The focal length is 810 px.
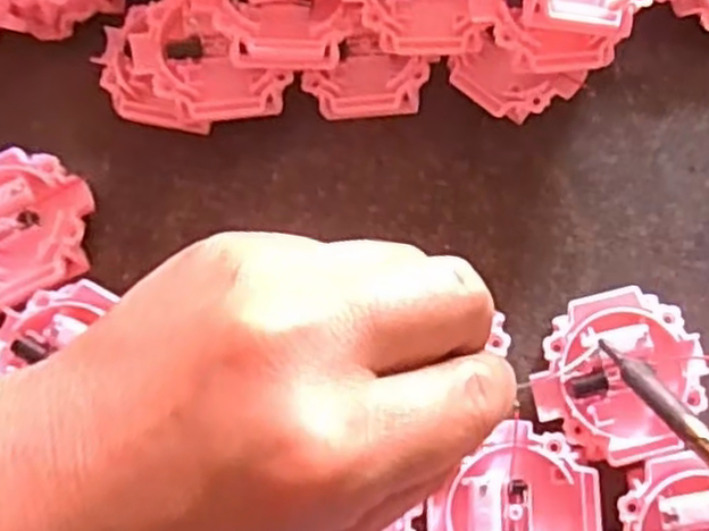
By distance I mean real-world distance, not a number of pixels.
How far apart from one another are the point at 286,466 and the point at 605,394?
12.5cm

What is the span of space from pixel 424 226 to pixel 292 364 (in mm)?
126

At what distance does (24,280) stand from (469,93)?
0.533ft

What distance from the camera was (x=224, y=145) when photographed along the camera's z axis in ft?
1.025

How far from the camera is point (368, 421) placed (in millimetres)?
173

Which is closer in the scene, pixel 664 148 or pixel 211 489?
pixel 211 489

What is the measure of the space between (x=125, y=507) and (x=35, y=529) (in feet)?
0.068

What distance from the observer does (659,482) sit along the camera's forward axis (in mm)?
242

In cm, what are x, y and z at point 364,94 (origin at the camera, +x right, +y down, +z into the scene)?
(0.4, -6.2, 29.2)

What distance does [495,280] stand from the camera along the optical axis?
280mm

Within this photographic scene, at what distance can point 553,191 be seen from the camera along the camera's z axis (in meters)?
0.282

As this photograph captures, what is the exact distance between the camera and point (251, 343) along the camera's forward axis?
17.5 centimetres

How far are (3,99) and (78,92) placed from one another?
1.19 inches

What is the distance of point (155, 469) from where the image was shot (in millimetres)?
178

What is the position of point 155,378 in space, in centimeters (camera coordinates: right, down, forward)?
(-4.0, 2.3, 18.5)

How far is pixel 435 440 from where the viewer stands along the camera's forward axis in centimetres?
18.0

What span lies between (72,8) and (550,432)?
0.230 m

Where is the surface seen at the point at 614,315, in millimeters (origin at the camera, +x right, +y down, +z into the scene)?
(84, 17, 255)

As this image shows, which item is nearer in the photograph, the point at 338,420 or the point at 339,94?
the point at 338,420

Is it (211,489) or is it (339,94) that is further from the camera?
(339,94)

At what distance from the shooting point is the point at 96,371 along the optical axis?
0.196 m
